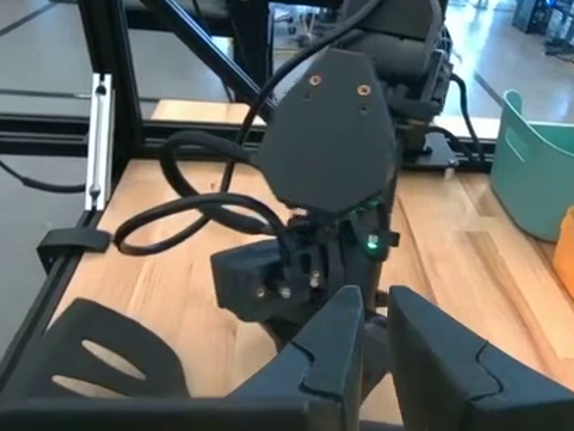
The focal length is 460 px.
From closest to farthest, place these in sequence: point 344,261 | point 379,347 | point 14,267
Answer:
point 379,347 → point 344,261 → point 14,267

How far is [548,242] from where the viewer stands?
49.4cm

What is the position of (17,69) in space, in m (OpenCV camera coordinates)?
(-1.646, -0.900, 3.016)

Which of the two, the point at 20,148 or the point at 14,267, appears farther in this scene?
the point at 14,267

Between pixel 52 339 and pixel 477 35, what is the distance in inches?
196.62

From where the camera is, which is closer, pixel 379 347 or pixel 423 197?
pixel 379 347

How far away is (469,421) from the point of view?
0.059 metres

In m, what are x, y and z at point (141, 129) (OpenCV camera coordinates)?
(-0.176, -0.105, 0.585)

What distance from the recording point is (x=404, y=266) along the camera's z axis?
0.456m

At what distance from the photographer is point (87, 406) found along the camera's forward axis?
36 millimetres

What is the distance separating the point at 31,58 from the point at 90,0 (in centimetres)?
316.7

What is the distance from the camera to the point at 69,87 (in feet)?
9.298

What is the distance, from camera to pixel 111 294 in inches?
16.43

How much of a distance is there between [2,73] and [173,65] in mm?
994

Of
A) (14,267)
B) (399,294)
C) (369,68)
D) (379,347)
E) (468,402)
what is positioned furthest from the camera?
(14,267)

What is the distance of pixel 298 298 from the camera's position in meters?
0.265

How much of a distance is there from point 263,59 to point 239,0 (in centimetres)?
12.9

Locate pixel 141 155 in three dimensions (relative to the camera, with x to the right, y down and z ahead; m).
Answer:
(-0.181, -0.076, 0.598)

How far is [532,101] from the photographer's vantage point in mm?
3138

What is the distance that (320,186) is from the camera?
8.54 inches

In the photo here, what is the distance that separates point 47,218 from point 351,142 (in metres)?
1.843

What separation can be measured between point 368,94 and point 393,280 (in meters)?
0.263

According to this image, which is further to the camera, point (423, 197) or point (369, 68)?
point (423, 197)
